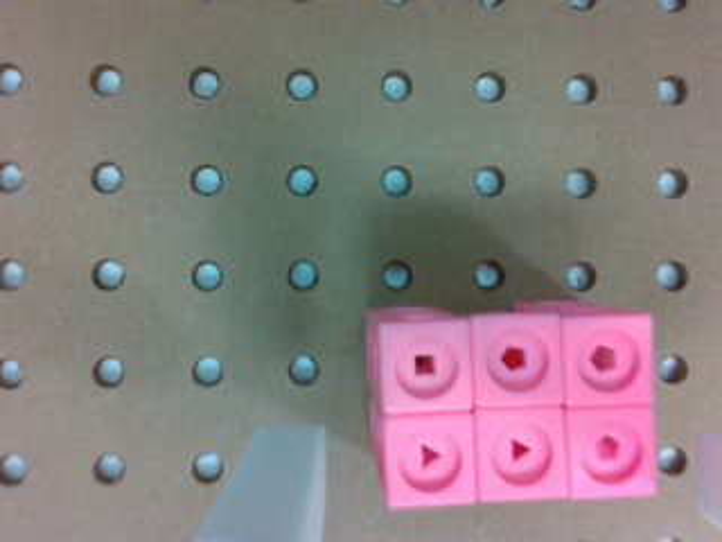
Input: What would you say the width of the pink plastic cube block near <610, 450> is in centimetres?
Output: 1.8 cm
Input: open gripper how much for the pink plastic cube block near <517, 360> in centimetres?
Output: 1.9 cm
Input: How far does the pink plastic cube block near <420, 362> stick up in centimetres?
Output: 4.0 cm
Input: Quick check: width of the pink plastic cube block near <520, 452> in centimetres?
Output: 1.9 cm
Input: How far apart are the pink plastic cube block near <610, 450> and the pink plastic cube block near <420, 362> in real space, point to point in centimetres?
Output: 4.6 cm
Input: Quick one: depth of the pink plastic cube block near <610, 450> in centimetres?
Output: 15.4 cm
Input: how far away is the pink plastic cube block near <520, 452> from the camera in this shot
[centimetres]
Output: 15.1 cm
